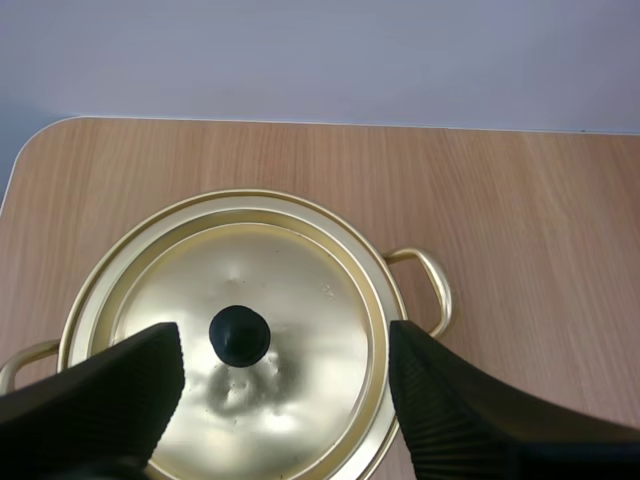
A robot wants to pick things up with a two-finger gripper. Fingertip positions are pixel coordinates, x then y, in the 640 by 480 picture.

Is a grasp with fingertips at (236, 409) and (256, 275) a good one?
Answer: Yes

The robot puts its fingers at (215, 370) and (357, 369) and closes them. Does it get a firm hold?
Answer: No

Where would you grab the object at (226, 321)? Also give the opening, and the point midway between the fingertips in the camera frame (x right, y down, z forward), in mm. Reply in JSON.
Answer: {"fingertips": [[201, 374], [280, 304]], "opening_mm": 49, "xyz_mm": [-41, 48, 188]}

